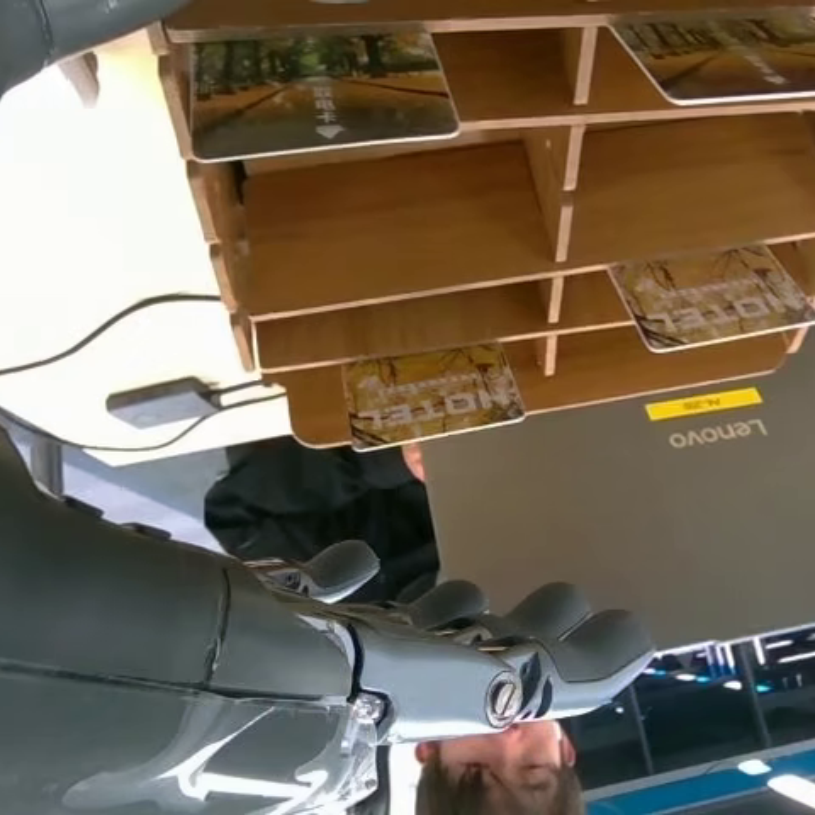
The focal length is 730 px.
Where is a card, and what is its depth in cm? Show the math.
Pixel: (428, 394)
Endpoints: (349, 408), (515, 380)
Size in pixels = √((515 − 349)² + (408 − 380)²) = 168 px
Physical size ≈ 5.2 cm
Distance = focal length × physical size / size in pixels = 730 × 5.2 / 168 = 22.6 cm
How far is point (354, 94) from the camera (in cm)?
15.1
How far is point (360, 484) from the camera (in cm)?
93.0
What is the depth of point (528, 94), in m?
0.19
